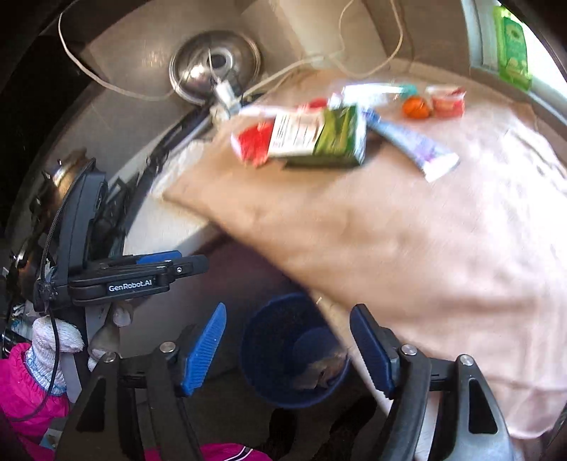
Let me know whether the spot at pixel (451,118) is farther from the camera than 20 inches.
no
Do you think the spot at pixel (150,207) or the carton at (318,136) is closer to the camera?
the carton at (318,136)
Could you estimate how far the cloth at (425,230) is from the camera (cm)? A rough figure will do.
15 centimetres
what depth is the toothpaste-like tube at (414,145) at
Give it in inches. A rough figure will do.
8 inches
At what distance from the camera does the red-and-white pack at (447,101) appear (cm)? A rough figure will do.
21 centimetres
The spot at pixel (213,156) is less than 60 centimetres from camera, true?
yes
